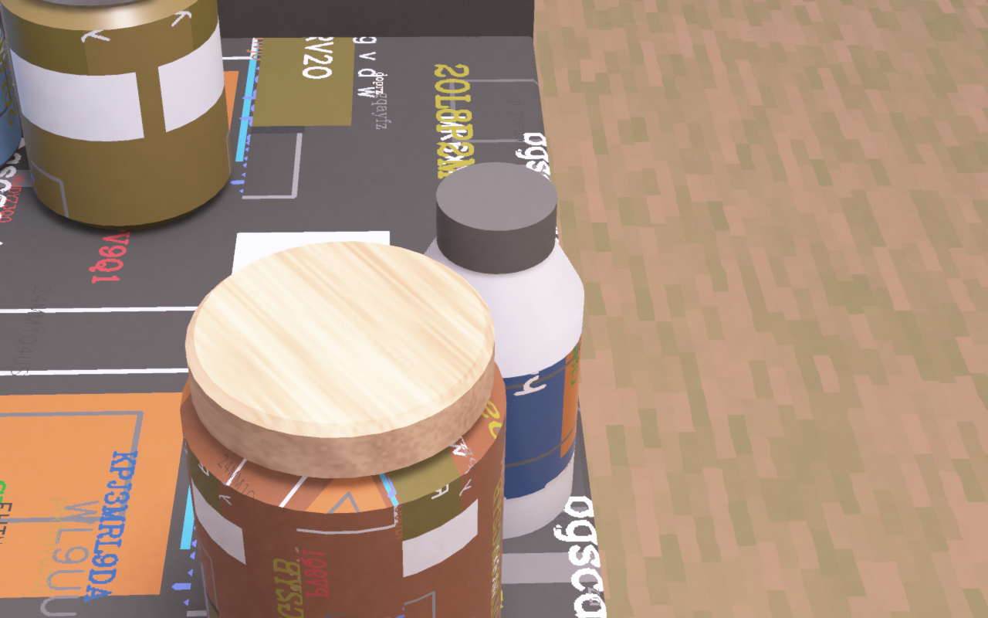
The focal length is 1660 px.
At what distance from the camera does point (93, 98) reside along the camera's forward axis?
52.3 centimetres

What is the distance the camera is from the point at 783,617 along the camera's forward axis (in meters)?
1.44

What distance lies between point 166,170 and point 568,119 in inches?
61.23

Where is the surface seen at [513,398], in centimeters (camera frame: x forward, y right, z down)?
(42.1, 0.5, 2.3)

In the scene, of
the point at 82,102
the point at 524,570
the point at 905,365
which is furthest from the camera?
the point at 905,365

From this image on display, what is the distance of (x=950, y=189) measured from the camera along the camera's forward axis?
1.97 m

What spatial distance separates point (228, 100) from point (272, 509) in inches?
12.64

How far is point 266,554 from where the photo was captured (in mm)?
346

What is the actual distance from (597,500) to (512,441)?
3.708 feet

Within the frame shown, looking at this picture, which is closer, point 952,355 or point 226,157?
point 226,157

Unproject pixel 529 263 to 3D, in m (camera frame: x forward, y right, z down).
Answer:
(0.407, 0.009, -0.011)

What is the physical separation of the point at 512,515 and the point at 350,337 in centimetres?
11.7

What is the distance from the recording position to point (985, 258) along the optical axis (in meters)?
1.86

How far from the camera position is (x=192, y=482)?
1.174 feet

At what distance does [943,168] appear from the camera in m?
2.00

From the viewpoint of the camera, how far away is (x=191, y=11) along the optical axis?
1.716 feet

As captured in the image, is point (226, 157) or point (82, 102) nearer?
point (82, 102)
